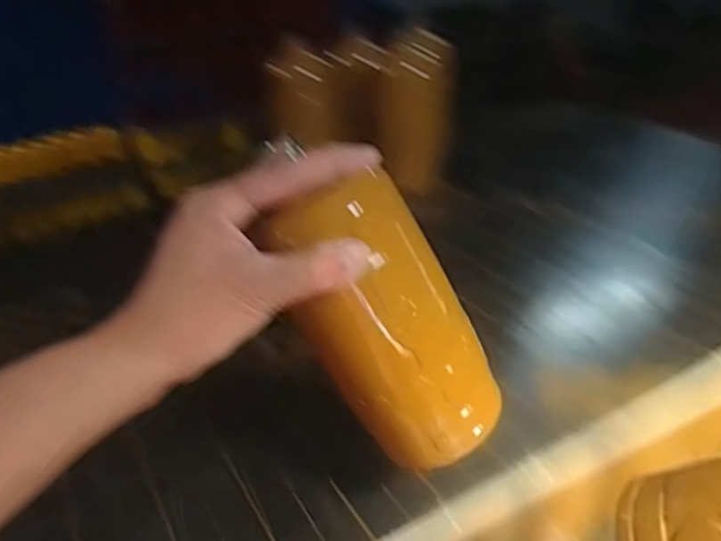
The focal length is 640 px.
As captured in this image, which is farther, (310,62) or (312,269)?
(310,62)

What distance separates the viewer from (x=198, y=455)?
17.18 inches

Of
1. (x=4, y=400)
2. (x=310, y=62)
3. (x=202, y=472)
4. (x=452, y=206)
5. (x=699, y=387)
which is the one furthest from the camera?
(x=452, y=206)

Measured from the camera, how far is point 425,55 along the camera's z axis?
0.838 meters

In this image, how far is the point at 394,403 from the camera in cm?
33.6

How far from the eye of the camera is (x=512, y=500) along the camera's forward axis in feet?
1.357

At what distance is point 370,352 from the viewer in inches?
12.71

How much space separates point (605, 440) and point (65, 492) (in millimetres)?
366

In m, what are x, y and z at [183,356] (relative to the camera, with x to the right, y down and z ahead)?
(-0.081, 0.039, 0.286)

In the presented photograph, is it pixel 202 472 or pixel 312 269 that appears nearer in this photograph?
pixel 312 269

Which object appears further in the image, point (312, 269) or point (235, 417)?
point (235, 417)

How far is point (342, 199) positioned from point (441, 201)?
1.954 ft

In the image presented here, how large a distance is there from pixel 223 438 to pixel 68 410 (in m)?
0.189

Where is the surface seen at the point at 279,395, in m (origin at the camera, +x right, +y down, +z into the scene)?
(-0.060, 0.093, 0.475)

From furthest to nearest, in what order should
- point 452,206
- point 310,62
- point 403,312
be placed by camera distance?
point 452,206 → point 310,62 → point 403,312

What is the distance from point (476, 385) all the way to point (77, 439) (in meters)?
0.201

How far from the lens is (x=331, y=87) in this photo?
0.787 metres

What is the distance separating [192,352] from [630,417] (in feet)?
1.071

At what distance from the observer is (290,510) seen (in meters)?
0.441

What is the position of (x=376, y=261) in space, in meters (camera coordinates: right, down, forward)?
(0.007, -0.004, 0.301)

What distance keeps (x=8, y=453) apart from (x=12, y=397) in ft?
0.077

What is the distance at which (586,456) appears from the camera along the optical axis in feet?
1.444

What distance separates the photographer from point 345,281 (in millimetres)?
296
